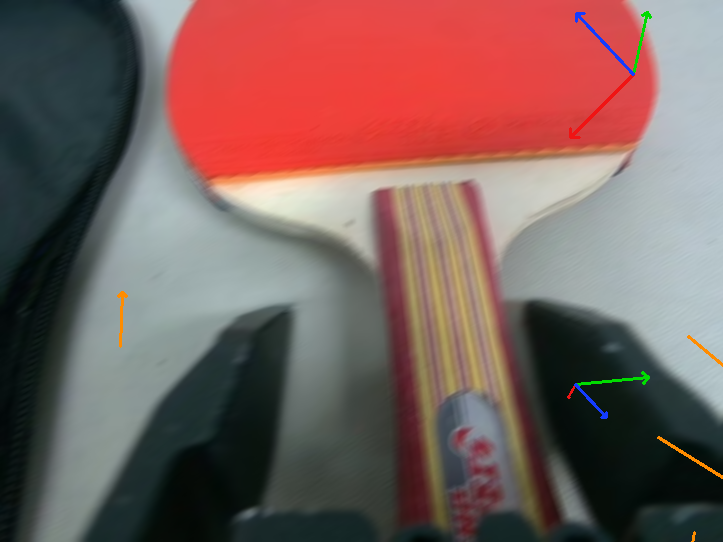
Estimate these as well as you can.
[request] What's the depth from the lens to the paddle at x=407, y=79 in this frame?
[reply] 4.8 inches
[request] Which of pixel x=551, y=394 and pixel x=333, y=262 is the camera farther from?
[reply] Pixel x=333, y=262
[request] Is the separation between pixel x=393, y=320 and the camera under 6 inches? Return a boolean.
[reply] True
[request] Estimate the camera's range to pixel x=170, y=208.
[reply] 5.1 inches
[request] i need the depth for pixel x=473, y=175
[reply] 4.4 inches
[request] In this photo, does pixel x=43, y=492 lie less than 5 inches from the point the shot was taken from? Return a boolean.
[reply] True
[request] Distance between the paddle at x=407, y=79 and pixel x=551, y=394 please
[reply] 3.5 inches
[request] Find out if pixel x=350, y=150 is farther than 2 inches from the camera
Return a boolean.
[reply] True
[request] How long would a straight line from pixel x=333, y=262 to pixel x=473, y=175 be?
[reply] 1.7 inches
